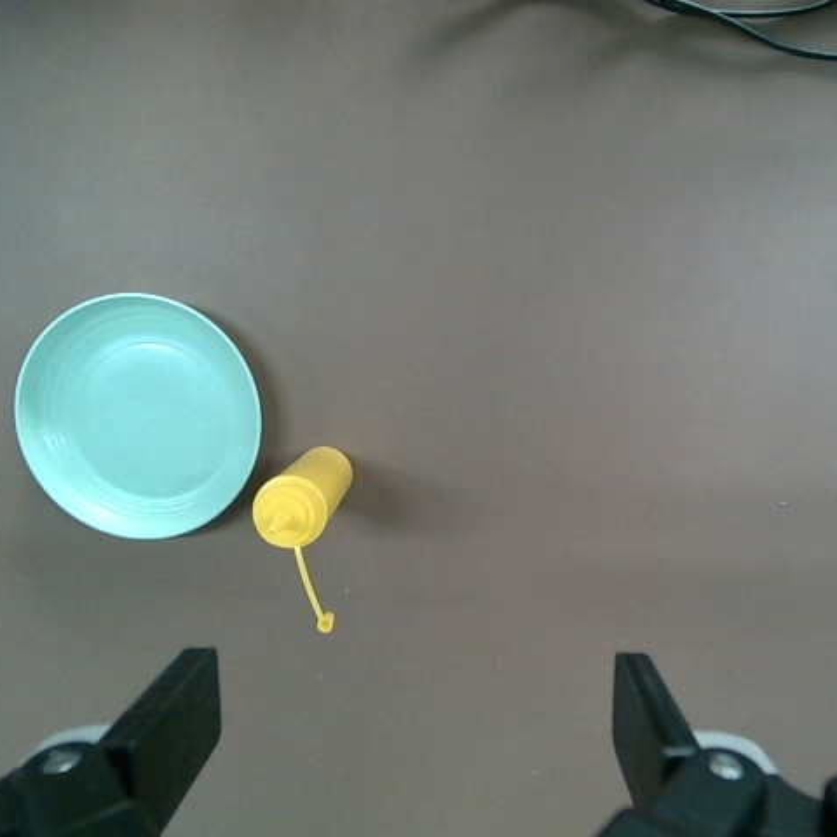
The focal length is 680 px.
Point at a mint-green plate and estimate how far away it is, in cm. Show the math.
Position in the image: (138, 405)
Edge pixels: (49, 327), (226, 504)
Span in pixels = √((226 - 49)² + (504 - 327)²) = 250 px
True span ≈ 20.1 cm
Distance from the camera = focal length × true span / span in pixels = 680 × 20.1 / 250 = 54.7 cm
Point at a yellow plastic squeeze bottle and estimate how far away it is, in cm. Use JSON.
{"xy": [297, 501], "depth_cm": 42.7}
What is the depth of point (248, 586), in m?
0.59
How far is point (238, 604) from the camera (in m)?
0.59
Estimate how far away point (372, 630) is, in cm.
59.0
